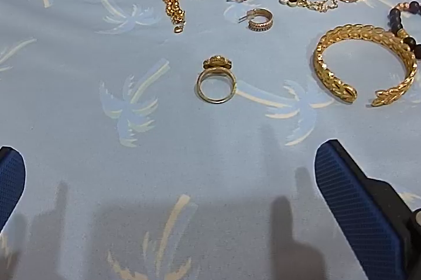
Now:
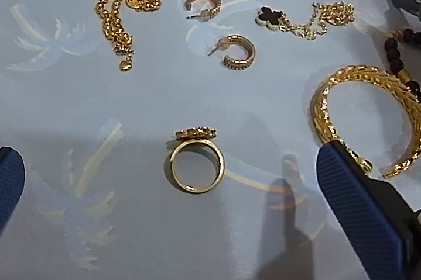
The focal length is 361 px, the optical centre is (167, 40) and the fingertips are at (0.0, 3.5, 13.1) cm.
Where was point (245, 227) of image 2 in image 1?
[246, 126]
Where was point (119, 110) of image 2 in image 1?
[169, 54]
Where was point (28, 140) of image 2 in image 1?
[104, 71]
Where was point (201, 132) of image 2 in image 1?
[221, 61]
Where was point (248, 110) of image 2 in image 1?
[262, 54]
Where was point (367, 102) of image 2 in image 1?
[363, 52]
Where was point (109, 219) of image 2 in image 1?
[150, 116]
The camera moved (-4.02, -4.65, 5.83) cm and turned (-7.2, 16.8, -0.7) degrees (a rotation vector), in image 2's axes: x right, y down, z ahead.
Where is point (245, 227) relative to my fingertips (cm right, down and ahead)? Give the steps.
Same point in image 1: (246, 126)
Lens distortion: too large to triangulate
Estimated depth ~ 11.3 cm
Right of the camera ~ 2.8 cm
Down from the camera ~ 6.6 cm
From the fingertips = (right, down, depth) - fingertips = (2.8, 6.6, 11.3) - (0.0, 3.5, 13.1) = (2.8, 3.1, -1.8) cm
Between the fingers? no
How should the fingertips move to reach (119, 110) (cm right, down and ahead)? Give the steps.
Same point in image 1: (169, 54)
Lens distortion: small
With the camera's turn undone = (169, 54) rotated by (7.2, -16.8, 0.7) degrees = (60, 7)
Shift in y = 7 - 110 = -103 px
Pixels from centre = 7 - 40 = -33 px
Depth = (focal length * move down - pixels from centre * move ahead) / shift = (361 * (-4.65) - (-33) * 5.83) / (-103) = (-1678.65 - (-192.39)) / (-103) = -1486.26 / (-103) = 14.4 cm
Right of the camera = (x - centre x) * depth / focal length = (119 - 167) * 14.4 / 361 = -1.9 cm
Down from the camera = (y - centre y) * depth / focal length = (110 - 40) * 14.4 / 361 = 2.8 cm
From the fingertips = (right, down, depth) - fingertips = (-1.9, 2.8, 14.4) - (0.0, 3.5, 13.1) = (-1.9, -0.7, 1.3) cm
Between the fingers? no
